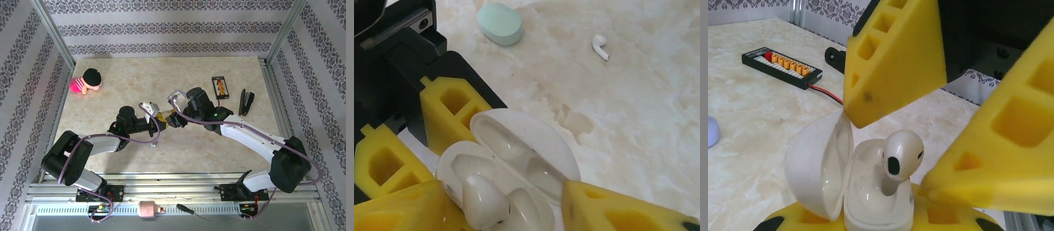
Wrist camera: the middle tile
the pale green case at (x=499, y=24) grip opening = 6.1 centimetres.
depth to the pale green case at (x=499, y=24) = 32.6 centimetres.
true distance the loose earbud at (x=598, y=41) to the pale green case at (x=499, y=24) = 11.5 centimetres.
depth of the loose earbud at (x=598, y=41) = 31.9 centimetres.
